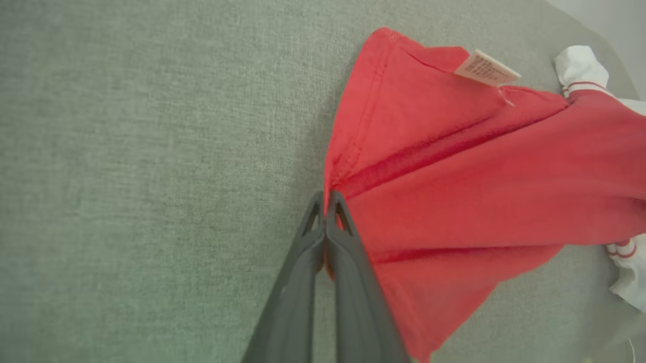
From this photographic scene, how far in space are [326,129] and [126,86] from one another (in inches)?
3.88

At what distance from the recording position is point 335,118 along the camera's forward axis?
138 millimetres

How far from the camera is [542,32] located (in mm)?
266

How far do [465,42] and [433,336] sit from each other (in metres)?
0.23

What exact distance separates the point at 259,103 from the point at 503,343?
0.743 feet

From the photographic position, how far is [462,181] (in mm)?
168

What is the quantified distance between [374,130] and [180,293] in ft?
0.43

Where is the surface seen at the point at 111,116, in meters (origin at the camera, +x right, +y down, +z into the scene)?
(-0.096, -0.034, 0.106)

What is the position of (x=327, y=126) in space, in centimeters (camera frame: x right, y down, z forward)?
(0.2, -3.7, 13.9)

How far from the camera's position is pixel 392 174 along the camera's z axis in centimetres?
15.2

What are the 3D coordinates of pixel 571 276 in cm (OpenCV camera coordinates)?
(21.3, 7.3, 20.2)

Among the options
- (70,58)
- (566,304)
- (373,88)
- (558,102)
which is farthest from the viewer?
(558,102)

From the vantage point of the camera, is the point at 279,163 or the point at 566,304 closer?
the point at 279,163

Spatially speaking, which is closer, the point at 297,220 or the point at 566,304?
the point at 297,220

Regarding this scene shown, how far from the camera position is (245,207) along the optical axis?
119mm

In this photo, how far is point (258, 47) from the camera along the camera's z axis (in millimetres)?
134

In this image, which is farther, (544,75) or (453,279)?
(544,75)

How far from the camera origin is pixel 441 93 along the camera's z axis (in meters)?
0.17

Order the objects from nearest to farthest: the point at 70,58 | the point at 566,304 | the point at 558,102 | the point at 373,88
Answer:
the point at 70,58
the point at 373,88
the point at 566,304
the point at 558,102

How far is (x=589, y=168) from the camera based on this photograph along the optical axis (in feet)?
0.67

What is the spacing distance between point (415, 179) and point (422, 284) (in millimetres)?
63

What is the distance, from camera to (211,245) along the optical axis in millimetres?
113
